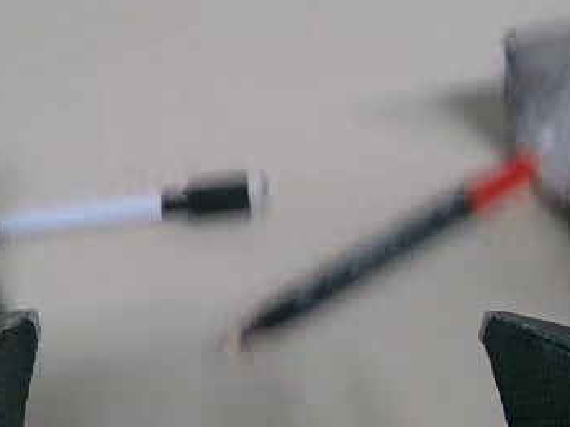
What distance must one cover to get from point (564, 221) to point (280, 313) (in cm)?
10.8

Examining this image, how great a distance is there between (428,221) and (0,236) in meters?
0.157

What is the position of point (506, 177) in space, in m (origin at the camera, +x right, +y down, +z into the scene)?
(0.079, -0.012, 0.247)

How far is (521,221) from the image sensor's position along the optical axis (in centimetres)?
24.3

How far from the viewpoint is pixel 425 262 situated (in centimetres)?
23.1

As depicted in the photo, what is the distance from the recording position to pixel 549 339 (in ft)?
0.291

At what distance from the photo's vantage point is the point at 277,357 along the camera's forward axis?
198 millimetres

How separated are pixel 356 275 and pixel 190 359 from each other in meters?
0.060

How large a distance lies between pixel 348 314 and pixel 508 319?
0.112 metres

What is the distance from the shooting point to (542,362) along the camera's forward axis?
0.295 feet

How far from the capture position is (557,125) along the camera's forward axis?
0.256m

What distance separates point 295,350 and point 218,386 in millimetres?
27

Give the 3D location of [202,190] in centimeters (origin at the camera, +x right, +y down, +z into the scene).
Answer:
(-3.1, -0.8, 24.0)

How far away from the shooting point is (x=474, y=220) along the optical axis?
0.243 metres

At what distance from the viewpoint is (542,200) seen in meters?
0.249

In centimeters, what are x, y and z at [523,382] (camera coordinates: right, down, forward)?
(3.4, 2.4, 9.5)

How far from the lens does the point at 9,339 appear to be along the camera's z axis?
8.7cm
